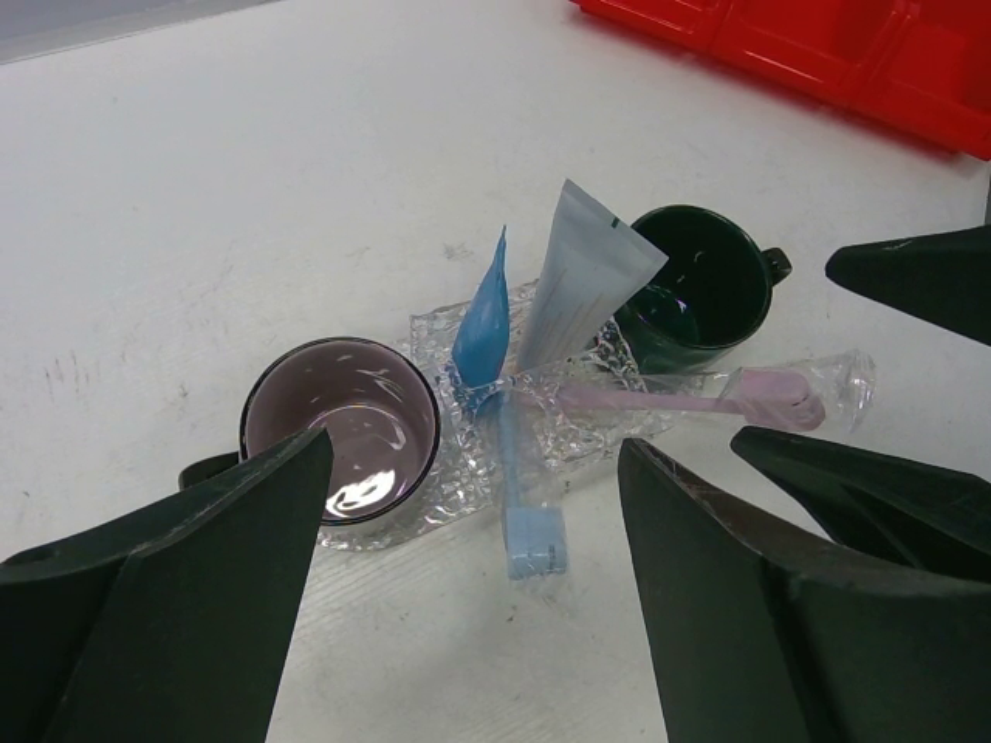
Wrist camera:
Q1. State the lateral offset of the mauve cup near (x=346, y=386) with respect to the gripper tips.
1: 7.6 centimeters to the left
2: 7.6 centimeters to the right
A1. 1

Q2. What lateral correction lines the TCP up with the dark green mug?
1: 13.9 centimeters to the right
2: 13.9 centimeters to the left
A2. 1

Q3. The mauve cup near (x=346, y=386): how far in front of the fingers, along the direction the hand points?
1: 23.2 centimeters
2: 43.5 centimeters
3: 12.4 centimeters
4: 81.6 centimeters
A3. 3

Q4. How much more must the gripper move forward for its fingers to be level with the dark green mug?
1: 49.3 centimeters
2: 31.7 centimeters
3: 13.2 centimeters
4: 20.4 centimeters
A4. 4

